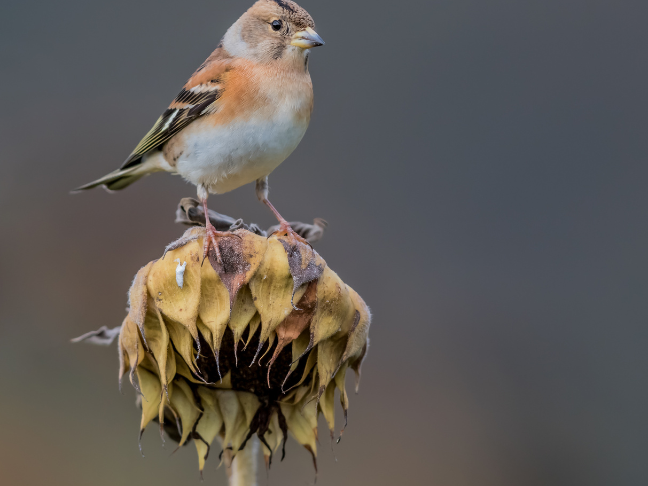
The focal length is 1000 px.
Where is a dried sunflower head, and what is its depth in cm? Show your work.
Location: (241, 343)
Edge pixels: (118, 341), (368, 341)
Size in the image = 368 - 118 = 250 px
Physical size ~ 9.2 cm
Depth = focal length * physical size / size in the image = 1000 * 9.2 / 250 = 36.8 cm
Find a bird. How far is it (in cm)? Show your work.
Location: (234, 112)
Edge pixels: (114, 190), (307, 13)
Size in the image = sqrt((307 - 114)**2 + (190 - 13)**2) = 262 px
Physical size ~ 12.1 cm
Depth = focal length * physical size / size in the image = 1000 * 12.1 / 262 = 46.2 cm
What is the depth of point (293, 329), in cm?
36.1
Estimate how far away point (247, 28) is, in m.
0.482
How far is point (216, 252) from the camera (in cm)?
36.0
